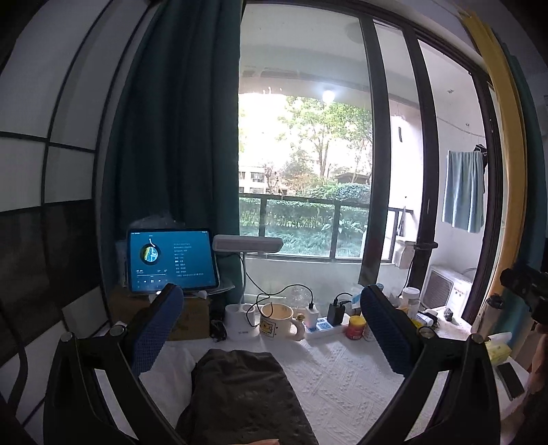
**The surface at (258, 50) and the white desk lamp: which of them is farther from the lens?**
The surface at (258, 50).

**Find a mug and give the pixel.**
(277, 320)

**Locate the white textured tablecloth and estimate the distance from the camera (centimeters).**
(342, 380), 37.1 centimeters

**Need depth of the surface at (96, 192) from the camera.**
37.4 centimeters.

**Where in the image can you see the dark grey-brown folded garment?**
(243, 393)

